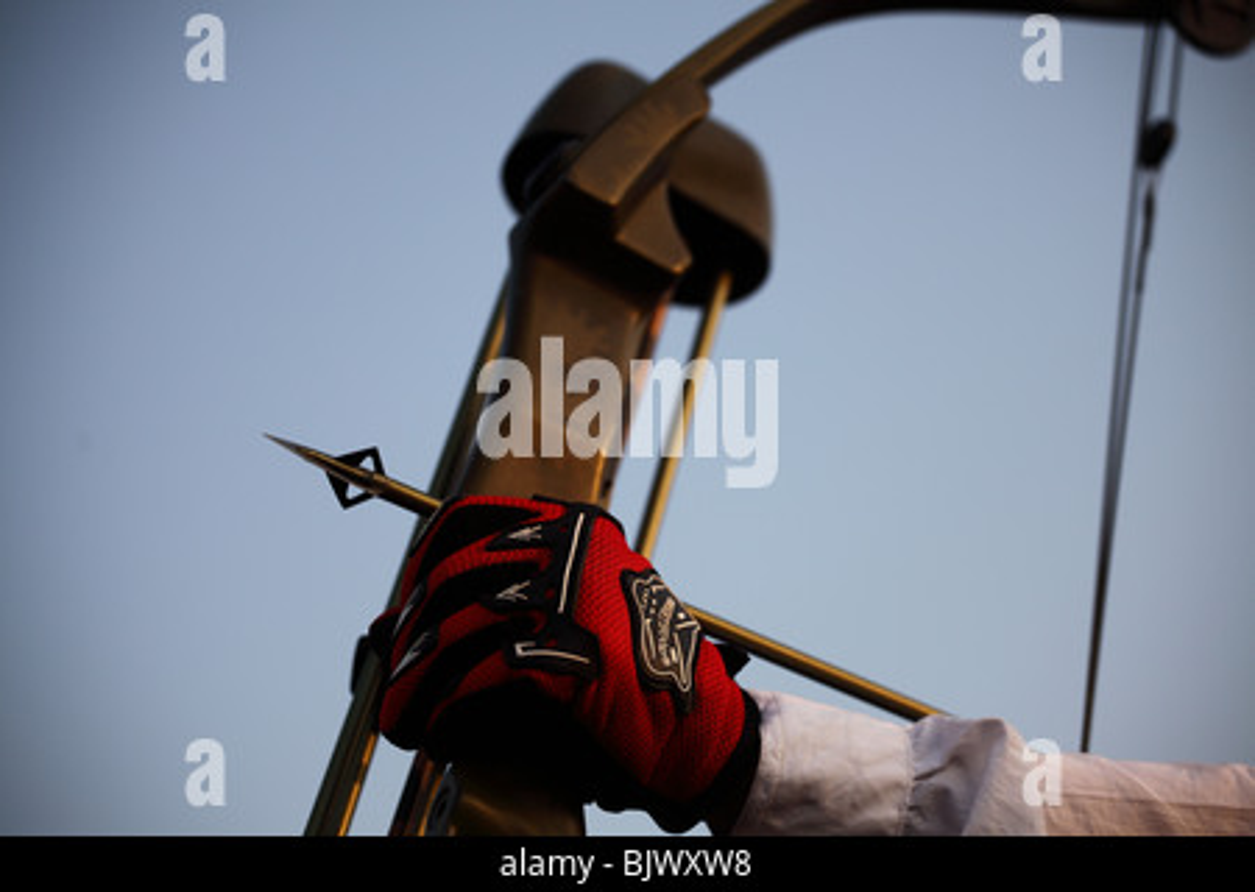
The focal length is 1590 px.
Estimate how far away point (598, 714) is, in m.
0.487
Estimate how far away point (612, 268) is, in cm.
71.5
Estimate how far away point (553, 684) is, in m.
0.479
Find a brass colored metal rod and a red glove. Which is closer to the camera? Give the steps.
Brass colored metal rod: pixel (701, 617), depth ≈ 60.4 cm
Red glove: pixel (564, 656), depth ≈ 47.5 cm
Compare the depths: 47.5 < 60.4
Closer to the camera: red glove
